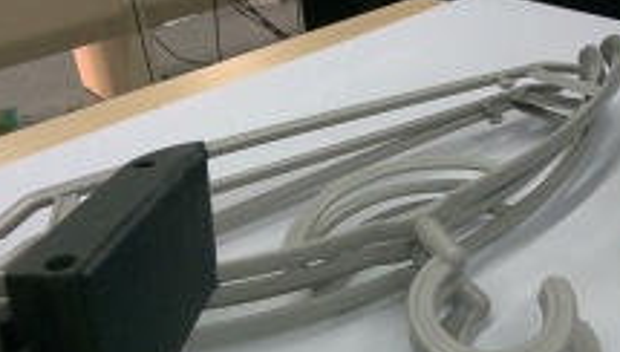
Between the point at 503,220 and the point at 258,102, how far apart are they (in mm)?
238

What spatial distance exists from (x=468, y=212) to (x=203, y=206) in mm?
228

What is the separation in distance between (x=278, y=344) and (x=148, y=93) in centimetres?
35.8

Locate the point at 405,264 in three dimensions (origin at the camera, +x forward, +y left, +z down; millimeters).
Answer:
(302, -47, 42)

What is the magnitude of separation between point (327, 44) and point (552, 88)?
283mm

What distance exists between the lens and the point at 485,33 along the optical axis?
0.568 m

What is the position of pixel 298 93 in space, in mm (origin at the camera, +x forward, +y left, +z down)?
(501, 8, -66)

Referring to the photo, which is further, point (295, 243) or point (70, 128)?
point (70, 128)

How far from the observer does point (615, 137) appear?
38.9 cm

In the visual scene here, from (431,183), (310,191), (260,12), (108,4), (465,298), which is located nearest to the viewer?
(465,298)

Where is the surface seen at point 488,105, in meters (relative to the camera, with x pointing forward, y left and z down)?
(0.399, -0.118, -0.046)

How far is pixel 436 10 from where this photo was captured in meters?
0.642

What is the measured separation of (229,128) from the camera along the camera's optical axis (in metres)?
0.462

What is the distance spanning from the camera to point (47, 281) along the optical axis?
7.0cm

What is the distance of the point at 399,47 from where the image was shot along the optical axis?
563 mm

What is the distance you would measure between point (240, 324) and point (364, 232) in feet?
0.218

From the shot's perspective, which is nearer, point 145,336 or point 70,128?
point 145,336

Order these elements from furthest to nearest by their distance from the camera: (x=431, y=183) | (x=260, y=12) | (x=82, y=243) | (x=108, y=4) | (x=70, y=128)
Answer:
(x=260, y=12)
(x=108, y=4)
(x=70, y=128)
(x=431, y=183)
(x=82, y=243)

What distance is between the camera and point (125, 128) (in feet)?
1.577

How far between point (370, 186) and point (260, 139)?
0.090m

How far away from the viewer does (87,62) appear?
210.7cm

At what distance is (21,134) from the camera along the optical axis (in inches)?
21.06

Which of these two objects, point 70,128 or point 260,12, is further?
point 260,12
